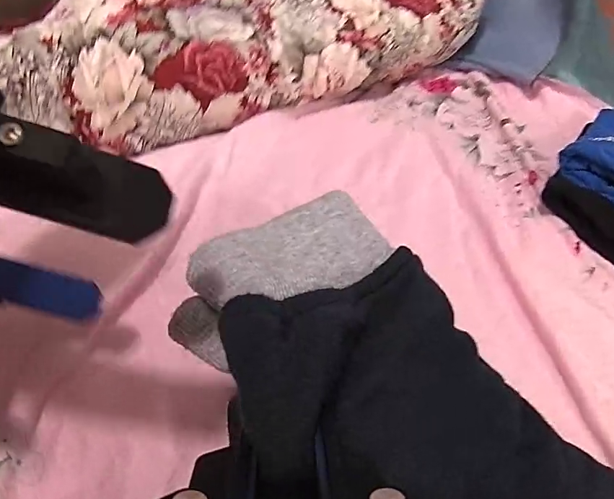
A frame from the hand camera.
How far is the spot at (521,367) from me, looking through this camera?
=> That's 8.7 in.
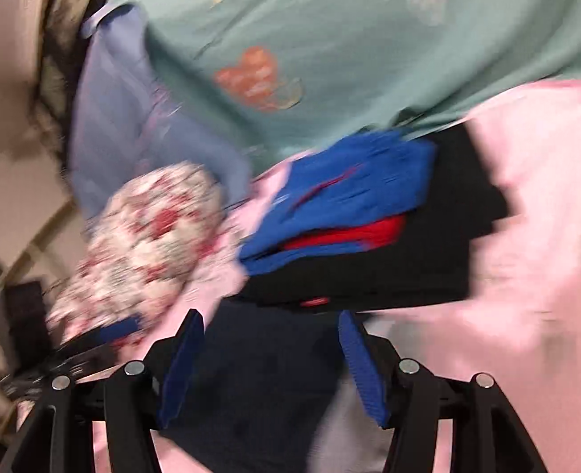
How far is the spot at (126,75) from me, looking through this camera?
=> That's 20.3 in.
